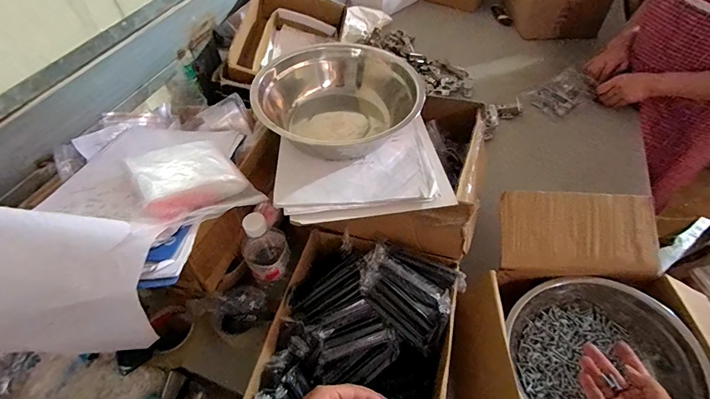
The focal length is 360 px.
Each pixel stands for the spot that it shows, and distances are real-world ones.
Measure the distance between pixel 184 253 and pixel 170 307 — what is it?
0.263 m

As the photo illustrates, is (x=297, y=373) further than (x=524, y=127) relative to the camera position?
No

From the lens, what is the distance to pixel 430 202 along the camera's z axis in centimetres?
48.7

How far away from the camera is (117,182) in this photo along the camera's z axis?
1.698 feet

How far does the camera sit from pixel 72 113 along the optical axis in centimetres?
56.4

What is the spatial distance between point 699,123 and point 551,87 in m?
0.364

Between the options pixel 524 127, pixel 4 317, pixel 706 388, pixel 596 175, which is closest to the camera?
pixel 4 317

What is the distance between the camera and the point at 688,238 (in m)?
1.643

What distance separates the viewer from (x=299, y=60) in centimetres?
58.3

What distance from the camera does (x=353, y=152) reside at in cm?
52.3

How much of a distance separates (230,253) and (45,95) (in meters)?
0.346

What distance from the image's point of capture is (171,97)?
0.724 meters

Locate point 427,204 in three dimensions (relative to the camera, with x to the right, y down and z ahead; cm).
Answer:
(9.7, 0.7, 48.7)

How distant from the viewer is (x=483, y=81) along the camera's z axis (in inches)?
40.98

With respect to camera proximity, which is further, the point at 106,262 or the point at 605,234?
the point at 605,234

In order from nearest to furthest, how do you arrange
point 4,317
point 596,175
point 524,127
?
point 4,317
point 596,175
point 524,127

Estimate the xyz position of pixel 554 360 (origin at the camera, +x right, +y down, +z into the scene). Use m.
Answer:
(0.304, 0.245, 0.552)

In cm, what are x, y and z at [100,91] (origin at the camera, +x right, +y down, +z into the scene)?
(-41.6, -17.7, 59.1)

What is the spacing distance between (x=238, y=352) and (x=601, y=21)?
1362mm

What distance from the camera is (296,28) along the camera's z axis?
36.40 inches

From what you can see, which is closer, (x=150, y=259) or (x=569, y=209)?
(x=150, y=259)

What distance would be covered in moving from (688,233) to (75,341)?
2.215 m

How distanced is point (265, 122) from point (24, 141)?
0.354 metres
